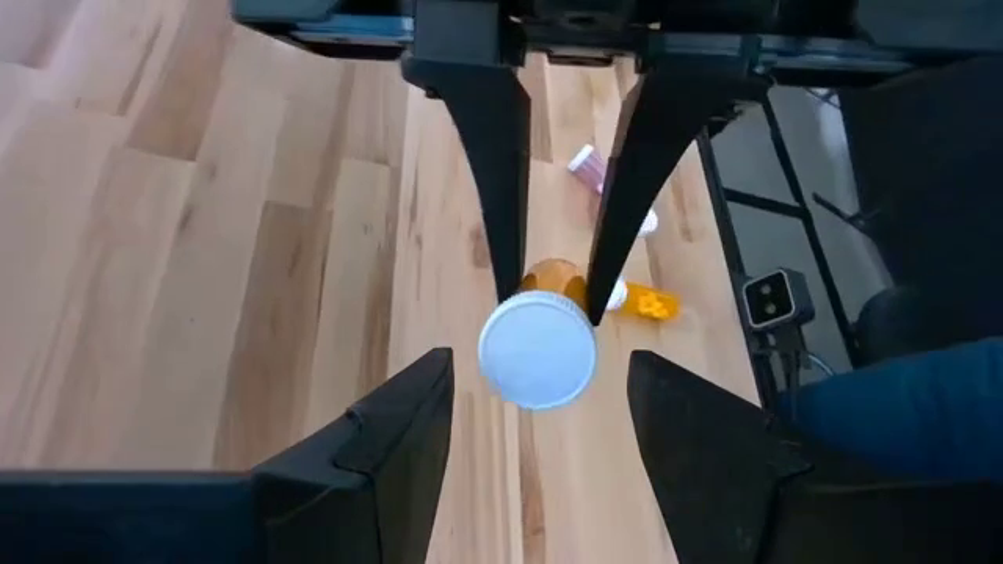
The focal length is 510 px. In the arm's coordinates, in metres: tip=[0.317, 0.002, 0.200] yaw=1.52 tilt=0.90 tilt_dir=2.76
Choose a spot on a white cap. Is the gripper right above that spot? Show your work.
White cap: at (538, 337)
Going straight down, the gripper lands at: (551, 374)
Offset right in the picture ≈ -0.003 m
Offset up in the picture ≈ 0.008 m
Picture right, in the arm's axes = (cos(yaw), sin(yaw)) = (cos(1.52), sin(1.52)) = (0.051, 0.999)
Picture up, in the arm's axes = (-sin(yaw), cos(yaw)) = (-0.999, 0.051)
Move = offset right * picture right + offset up * picture up = -0.003 * (0.051, 0.999) + 0.008 * (-0.999, 0.051) = (-0.008, -0.003) m
Target = tip + move = (0.317, 0.002) + (-0.008, -0.003) = (0.309, -0.001) m
Length of the move = sqrt((-0.008)^2 + (-0.003)^2) = 0.009 m
Lined up (within 0.02 m)? 0.009 < 0.02, so yes
